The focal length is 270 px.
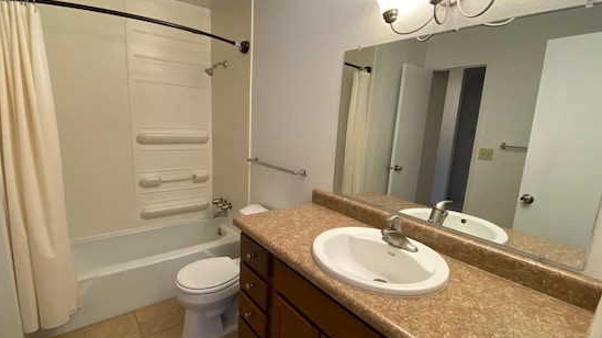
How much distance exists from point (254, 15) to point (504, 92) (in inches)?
64.6

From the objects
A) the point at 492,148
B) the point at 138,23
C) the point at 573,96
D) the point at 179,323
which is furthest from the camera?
the point at 138,23

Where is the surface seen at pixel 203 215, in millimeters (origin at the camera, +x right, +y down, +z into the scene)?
(-993, 474, 2719)

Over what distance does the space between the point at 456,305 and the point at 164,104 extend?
244 centimetres

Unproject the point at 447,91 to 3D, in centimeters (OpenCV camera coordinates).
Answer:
(58, -31, 113)

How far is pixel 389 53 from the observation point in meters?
1.26

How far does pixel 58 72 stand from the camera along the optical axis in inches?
74.0

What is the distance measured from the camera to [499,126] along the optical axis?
1.00 m

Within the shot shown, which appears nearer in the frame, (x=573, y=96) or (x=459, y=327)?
(x=459, y=327)

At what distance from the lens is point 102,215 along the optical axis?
2181 millimetres

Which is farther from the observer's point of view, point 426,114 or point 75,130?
point 75,130

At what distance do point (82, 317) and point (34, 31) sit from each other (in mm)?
1722

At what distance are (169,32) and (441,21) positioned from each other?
6.96 feet

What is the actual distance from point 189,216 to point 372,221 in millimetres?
1978

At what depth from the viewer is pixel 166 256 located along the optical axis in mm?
1955

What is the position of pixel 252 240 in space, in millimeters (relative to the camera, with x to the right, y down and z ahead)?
(-220, 318, 1198)

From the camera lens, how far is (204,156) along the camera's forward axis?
8.64 ft

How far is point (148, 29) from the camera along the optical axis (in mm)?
2163

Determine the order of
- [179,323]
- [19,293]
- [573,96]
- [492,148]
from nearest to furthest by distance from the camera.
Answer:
1. [573,96]
2. [492,148]
3. [19,293]
4. [179,323]

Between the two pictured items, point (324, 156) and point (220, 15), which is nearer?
point (324, 156)

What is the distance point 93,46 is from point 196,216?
1.65m

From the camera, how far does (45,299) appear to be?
1447 millimetres

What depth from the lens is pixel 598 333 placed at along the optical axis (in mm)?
370
